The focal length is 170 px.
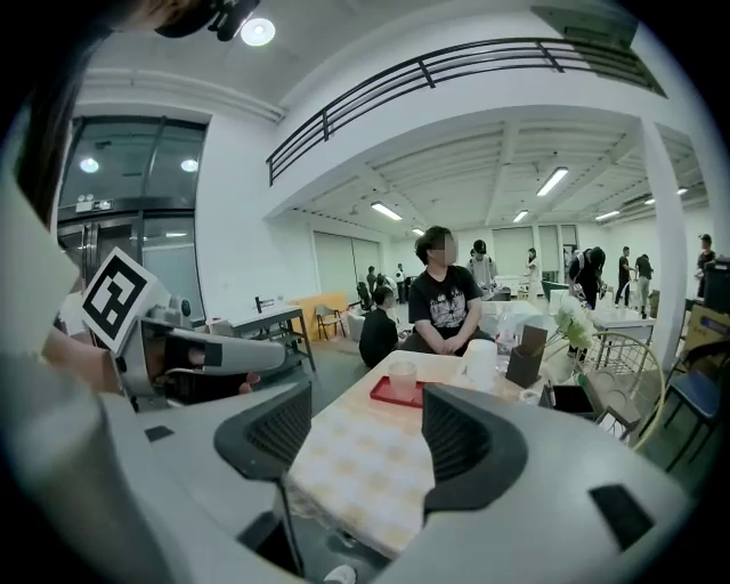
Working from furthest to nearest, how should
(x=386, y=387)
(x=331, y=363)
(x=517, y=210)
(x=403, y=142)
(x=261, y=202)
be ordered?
1. (x=517, y=210)
2. (x=261, y=202)
3. (x=331, y=363)
4. (x=403, y=142)
5. (x=386, y=387)

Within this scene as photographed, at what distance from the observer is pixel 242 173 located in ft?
7.444

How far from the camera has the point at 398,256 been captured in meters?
5.542

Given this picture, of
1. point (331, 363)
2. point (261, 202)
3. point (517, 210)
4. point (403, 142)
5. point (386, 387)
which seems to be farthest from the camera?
point (517, 210)

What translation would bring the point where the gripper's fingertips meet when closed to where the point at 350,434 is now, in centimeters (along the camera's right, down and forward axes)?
(-2.6, 26.4, 22.6)

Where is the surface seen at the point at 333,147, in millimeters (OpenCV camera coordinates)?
(-390, -1836, 1711)

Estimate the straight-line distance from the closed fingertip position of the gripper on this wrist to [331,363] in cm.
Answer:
218.5

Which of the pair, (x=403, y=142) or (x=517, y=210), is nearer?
(x=403, y=142)

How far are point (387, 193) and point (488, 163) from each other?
5.971ft

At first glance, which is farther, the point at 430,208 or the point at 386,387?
the point at 430,208

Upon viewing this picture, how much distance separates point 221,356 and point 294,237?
3.621 m

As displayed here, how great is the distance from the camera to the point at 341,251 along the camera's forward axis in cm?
440.1

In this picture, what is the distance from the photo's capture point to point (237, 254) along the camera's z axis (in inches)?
93.13

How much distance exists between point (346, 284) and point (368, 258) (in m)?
1.367

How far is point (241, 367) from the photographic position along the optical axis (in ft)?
0.394

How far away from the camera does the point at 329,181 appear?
205.4 centimetres

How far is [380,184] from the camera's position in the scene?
2513 mm

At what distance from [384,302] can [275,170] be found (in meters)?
3.187

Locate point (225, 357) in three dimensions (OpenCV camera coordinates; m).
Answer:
(-0.112, 0.049, 0.111)

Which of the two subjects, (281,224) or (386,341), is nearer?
(386,341)

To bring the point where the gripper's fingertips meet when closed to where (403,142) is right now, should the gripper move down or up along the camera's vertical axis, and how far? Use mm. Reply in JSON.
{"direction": "up", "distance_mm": 1656}

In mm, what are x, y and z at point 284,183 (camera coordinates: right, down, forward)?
(-1271, -1787, 2272)

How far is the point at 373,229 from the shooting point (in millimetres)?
5359

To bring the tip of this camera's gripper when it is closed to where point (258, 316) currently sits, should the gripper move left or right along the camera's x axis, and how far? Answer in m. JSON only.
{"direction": "left", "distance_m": 0.966}

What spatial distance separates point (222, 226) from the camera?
2.140 m

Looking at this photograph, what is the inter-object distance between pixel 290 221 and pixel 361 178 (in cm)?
167.1

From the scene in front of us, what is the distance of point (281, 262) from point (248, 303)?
0.970 m
